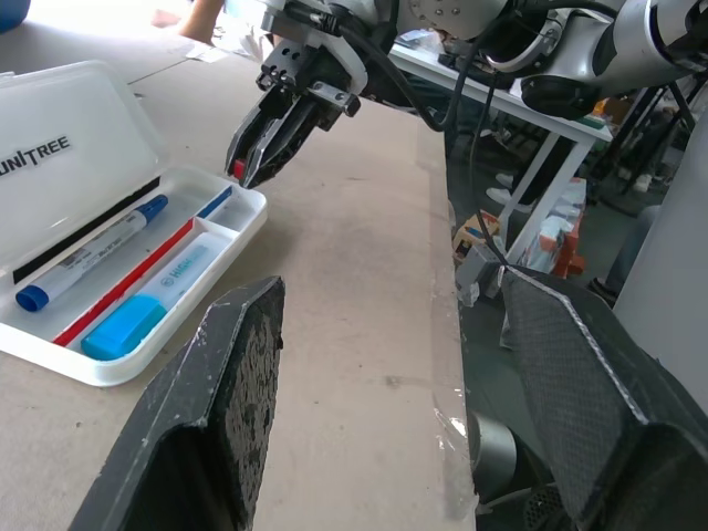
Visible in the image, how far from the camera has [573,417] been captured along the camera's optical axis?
0.071 meters

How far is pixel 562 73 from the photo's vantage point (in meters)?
0.330

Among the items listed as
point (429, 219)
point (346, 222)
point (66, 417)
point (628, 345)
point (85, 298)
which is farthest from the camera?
point (429, 219)

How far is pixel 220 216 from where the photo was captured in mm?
318

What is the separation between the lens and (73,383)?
0.658 ft

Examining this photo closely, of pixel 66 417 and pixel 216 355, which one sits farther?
pixel 66 417

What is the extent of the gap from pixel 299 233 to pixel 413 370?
143 millimetres

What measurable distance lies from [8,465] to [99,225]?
0.150 m

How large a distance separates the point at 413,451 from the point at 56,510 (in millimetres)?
155

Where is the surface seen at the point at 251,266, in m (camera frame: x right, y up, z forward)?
(-0.072, 0.001, 0.300)

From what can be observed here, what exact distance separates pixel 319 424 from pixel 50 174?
0.683 feet

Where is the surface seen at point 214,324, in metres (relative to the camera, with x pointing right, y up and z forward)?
(-0.024, -0.010, 0.073)

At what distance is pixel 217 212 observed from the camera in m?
0.319

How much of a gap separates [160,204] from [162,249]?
52 millimetres

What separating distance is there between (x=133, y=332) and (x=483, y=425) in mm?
271

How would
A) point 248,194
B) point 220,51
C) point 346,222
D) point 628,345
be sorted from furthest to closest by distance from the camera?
point 220,51, point 346,222, point 248,194, point 628,345

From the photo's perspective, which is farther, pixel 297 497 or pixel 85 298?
pixel 85 298

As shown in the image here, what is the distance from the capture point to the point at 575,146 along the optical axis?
1.326 m

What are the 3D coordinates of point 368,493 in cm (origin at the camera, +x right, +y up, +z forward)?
(0.6, -10.5, 20.0)

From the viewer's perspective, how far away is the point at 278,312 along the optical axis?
3.79 inches

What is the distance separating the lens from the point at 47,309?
0.223 meters

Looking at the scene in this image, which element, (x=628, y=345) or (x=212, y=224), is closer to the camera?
(x=628, y=345)

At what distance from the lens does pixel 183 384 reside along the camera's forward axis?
0.063 metres
